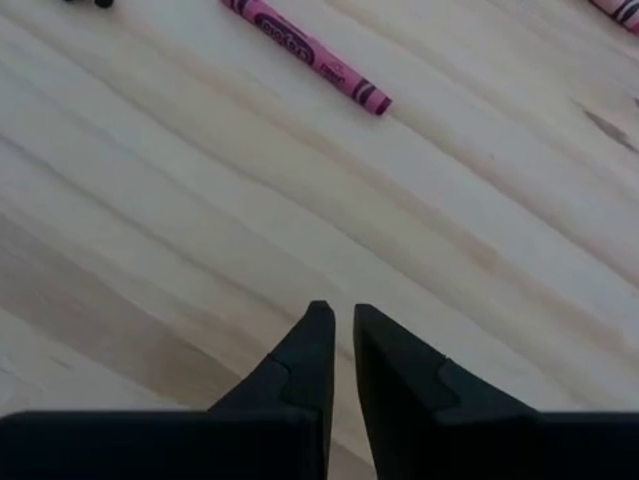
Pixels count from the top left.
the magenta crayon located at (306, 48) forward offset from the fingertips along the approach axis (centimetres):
9
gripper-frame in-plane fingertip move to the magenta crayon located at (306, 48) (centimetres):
1 to the left, 7 up
